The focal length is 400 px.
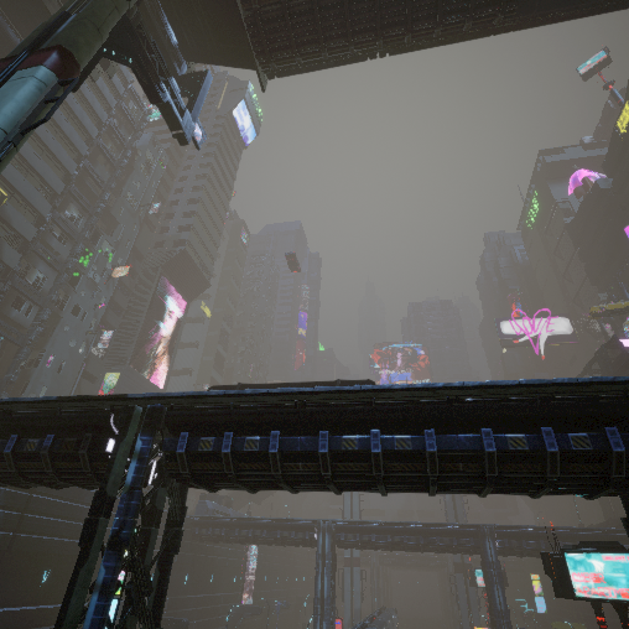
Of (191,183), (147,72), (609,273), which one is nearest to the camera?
(147,72)

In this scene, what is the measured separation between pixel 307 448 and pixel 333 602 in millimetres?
33093

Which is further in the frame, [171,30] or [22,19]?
[22,19]

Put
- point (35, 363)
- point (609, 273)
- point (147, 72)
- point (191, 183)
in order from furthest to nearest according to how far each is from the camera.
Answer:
point (191, 183)
point (609, 273)
point (35, 363)
point (147, 72)

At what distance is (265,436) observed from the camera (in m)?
11.0

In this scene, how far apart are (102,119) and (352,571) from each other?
6359 centimetres

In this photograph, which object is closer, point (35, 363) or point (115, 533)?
point (115, 533)

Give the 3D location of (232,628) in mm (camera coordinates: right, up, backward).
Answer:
(-8961, -33759, -45313)

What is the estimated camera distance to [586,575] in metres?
15.1

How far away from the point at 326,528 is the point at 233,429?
29915 mm

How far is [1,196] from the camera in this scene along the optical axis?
3101 cm

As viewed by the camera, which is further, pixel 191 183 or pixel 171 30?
pixel 191 183

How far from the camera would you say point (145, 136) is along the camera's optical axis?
5775 cm

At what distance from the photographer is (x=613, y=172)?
51229 millimetres

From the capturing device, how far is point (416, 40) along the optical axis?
18231 millimetres

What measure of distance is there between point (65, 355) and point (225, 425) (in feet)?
122

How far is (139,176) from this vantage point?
5403 centimetres

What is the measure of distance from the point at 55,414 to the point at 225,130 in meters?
72.9

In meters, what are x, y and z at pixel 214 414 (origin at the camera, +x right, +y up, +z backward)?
(-2.83, -2.78, -11.39)

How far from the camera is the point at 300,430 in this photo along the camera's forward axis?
1108cm

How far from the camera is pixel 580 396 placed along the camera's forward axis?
32.0ft

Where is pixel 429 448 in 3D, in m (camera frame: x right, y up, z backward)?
(2.77, -3.22, -9.89)

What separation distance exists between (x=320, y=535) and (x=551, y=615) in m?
48.6
